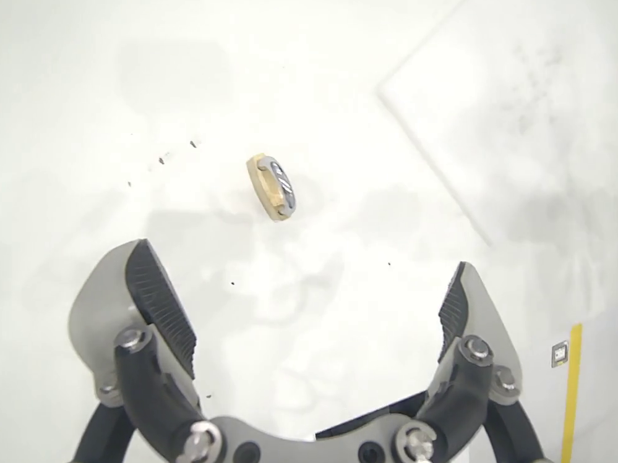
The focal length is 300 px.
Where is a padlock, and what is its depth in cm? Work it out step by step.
Position in the image: (273, 188)
Opposite edges: (256, 155), (288, 218)
Span in pixels = √((288 - 256)² + (218 - 155)²) = 71 px
Physical span ≈ 4.8 cm
Distance = focal length × physical span / span in pixels = 300 × 4.8 / 71 = 20.3 cm
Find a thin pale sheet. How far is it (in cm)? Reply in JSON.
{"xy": [520, 99], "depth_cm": 29.0}
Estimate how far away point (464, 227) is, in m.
0.293
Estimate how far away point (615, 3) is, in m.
0.330
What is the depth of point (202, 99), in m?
0.199
